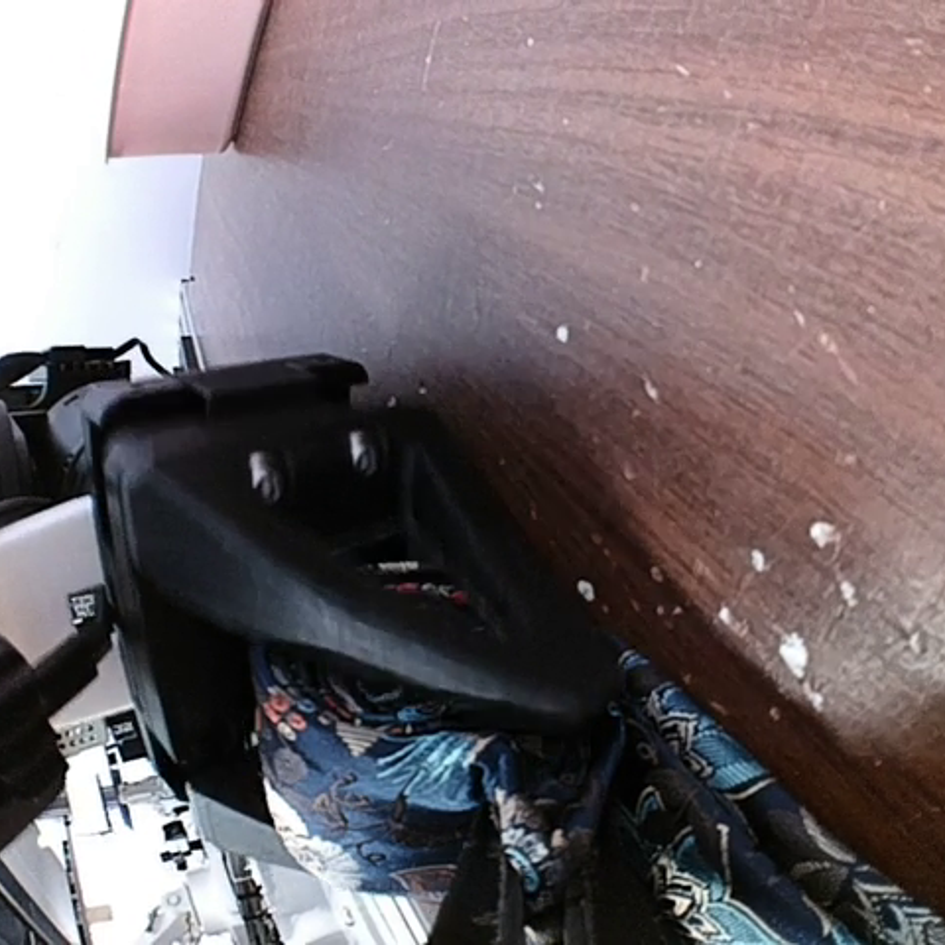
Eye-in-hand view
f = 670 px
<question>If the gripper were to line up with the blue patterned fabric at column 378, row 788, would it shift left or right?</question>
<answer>Left, that's it.</answer>
